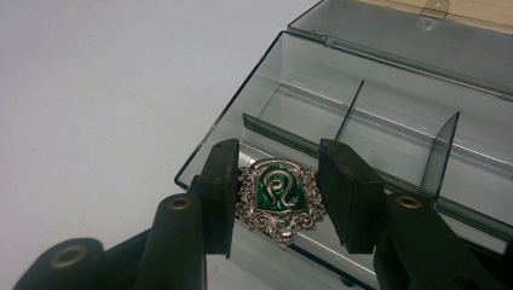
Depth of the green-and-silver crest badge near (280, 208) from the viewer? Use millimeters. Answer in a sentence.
From the lens, the green-and-silver crest badge near (280, 208) is about 90 millimeters away.
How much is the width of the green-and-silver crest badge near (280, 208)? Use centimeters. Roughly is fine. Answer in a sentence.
The real-world width of the green-and-silver crest badge near (280, 208) is close to 3 centimeters.
